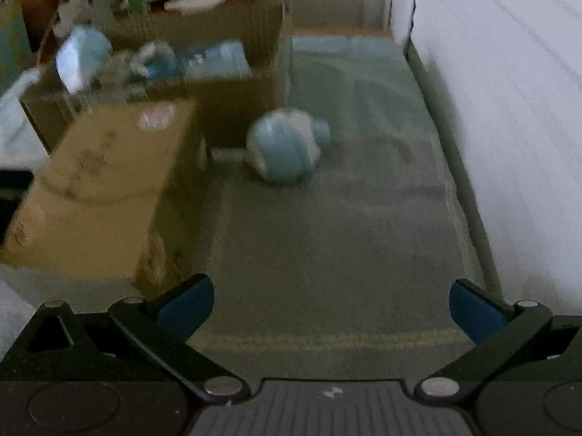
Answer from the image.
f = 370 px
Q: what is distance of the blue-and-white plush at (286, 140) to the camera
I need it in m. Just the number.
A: 0.214
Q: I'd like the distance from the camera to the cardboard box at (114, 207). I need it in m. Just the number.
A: 0.149
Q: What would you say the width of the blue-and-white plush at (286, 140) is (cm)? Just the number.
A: 4.7
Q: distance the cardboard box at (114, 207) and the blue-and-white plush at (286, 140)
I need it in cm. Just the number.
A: 10.6
